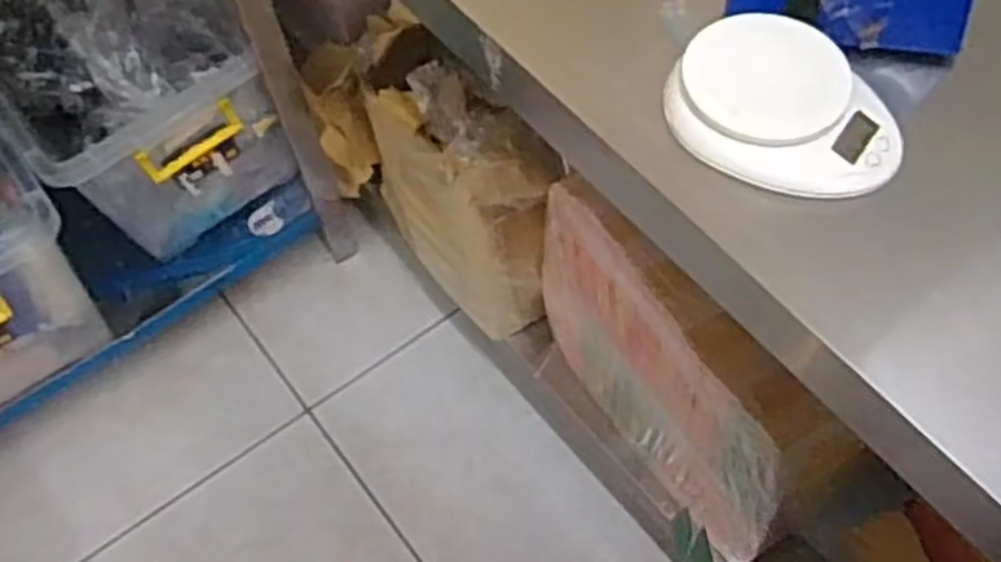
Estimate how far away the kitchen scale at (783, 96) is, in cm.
57.5
